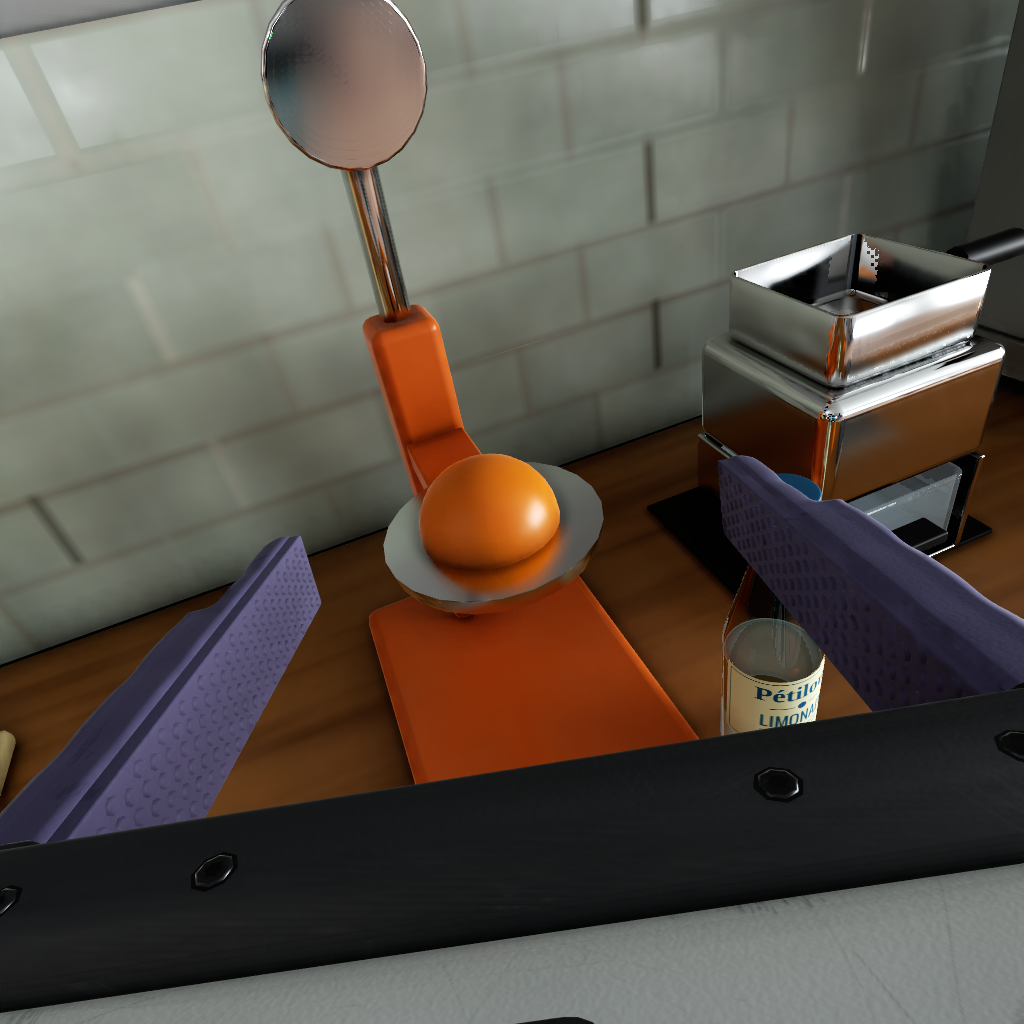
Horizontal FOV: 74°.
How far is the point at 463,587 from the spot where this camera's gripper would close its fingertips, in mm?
115

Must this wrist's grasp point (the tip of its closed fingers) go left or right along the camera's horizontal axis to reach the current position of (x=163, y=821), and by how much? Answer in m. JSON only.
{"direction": "left", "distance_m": 0.061}

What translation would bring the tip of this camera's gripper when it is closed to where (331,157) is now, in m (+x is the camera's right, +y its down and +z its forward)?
(-0.087, -0.176, 0.116)

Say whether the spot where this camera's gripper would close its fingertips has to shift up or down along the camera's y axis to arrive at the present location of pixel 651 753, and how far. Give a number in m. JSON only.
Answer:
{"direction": "down", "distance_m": 0.020}

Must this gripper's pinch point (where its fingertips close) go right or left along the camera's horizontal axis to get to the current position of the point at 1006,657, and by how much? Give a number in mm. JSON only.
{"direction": "right", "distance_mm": 69}

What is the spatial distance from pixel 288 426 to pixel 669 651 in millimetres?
389

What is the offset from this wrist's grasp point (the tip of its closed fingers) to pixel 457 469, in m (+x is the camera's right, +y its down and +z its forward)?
(-0.027, -0.028, 0.128)

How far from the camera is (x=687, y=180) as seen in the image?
0.64 m

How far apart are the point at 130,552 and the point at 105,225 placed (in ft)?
0.94

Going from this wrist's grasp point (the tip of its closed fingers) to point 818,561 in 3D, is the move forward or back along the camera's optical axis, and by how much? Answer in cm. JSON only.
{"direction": "back", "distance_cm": 7.3}

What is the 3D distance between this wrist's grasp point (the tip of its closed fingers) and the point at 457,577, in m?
0.12

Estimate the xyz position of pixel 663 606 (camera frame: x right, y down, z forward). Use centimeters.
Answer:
(12.5, 7.8, 55.9)

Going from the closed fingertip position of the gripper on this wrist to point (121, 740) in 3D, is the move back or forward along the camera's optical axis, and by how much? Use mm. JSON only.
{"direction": "back", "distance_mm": 91}

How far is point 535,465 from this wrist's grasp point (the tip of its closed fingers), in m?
0.19

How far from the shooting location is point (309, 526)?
68.3 cm

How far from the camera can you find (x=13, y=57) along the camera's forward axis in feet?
1.42

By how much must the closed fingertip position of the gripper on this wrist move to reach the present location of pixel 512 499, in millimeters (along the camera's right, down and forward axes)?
(0, -13, 114)

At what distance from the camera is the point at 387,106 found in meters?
0.32

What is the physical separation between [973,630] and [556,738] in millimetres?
372

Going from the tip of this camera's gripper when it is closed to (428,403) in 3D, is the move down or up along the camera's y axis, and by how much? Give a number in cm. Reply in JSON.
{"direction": "up", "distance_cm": 7.7}
